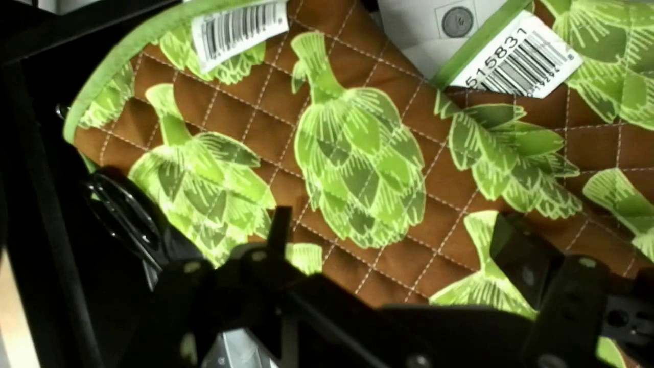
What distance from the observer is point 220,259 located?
19.2cm

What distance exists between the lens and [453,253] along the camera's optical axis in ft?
0.563

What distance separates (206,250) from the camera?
0.630 feet

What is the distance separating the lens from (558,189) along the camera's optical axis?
163 mm

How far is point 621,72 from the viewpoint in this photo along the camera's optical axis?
0.538ft

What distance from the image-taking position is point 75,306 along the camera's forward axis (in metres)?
0.194

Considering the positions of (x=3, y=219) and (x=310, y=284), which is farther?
(x=3, y=219)

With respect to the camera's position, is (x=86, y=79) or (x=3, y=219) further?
(x=86, y=79)

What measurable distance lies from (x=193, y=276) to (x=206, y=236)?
9.2 cm

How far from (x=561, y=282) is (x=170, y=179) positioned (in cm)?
17.3

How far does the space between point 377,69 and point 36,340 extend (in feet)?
0.671

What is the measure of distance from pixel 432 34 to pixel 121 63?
154 mm

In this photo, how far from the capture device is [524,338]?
8.6cm

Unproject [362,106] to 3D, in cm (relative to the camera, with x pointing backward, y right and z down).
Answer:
(-17.5, 1.6, -3.6)

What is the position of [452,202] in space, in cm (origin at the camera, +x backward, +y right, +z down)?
(-16.8, 5.6, 0.8)

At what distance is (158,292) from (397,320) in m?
0.060

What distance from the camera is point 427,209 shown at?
0.171m

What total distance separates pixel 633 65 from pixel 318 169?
145 millimetres

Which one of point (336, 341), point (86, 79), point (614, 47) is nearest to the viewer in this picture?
point (336, 341)

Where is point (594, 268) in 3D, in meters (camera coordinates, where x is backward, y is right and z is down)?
(-0.115, 0.081, 0.026)

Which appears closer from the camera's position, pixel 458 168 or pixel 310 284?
pixel 310 284

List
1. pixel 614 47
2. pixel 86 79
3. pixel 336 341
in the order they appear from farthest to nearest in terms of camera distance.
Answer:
pixel 86 79 → pixel 614 47 → pixel 336 341

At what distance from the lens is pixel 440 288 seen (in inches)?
6.86
